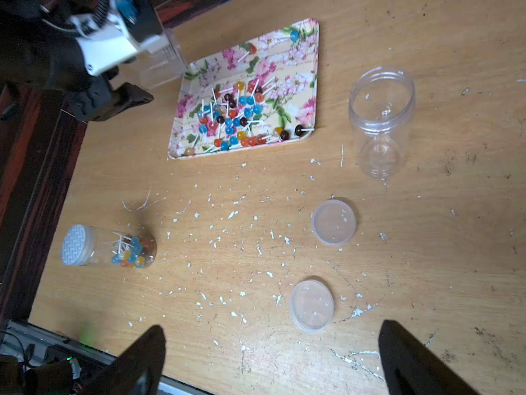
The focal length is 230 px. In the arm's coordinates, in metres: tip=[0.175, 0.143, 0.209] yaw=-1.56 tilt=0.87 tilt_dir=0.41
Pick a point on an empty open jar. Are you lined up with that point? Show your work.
Empty open jar: at (381, 121)
Where the gripper would land if lowered straight down: (343, 304)
Error right in the picture: about 0.060 m
Error up in the picture: about 0.141 m
Picture right, in the arm's axes = (cos(yaw), sin(yaw)) = (cos(-1.56), sin(-1.56)) = (0.011, -1.000)
Picture up, in the arm's axes = (-sin(yaw), cos(yaw)) = (1.000, 0.011)
Move = error right * picture right + error up * picture up = 0.060 * (0.011, -1.000) + 0.141 * (1.000, 0.011) = (0.142, -0.058) m
Target = tip + move = (0.175, 0.143) + (0.142, -0.058) = (0.317, 0.085) m
Distance to move = sqrt(0.142^2 + (-0.058)^2) = 0.153 m
Lined up (within 0.02 m)? 0.153 >= 0.02, so no
